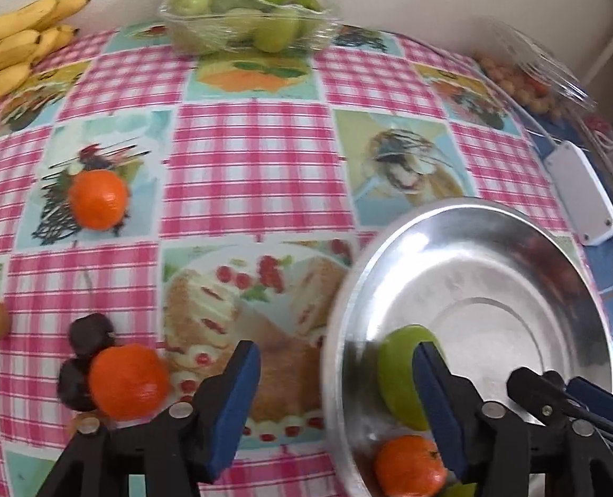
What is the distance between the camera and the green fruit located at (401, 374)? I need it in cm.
Close to 14.2 cm.
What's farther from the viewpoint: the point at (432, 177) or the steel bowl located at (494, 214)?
The point at (432, 177), I'd say.
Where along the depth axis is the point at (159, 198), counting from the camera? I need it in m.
Close to 0.197 m.
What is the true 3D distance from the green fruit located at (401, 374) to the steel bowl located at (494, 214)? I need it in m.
Estimated: 0.132 m.
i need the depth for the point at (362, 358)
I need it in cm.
Looks like 16.3 cm.
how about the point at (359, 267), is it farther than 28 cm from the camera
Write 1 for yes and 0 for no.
0
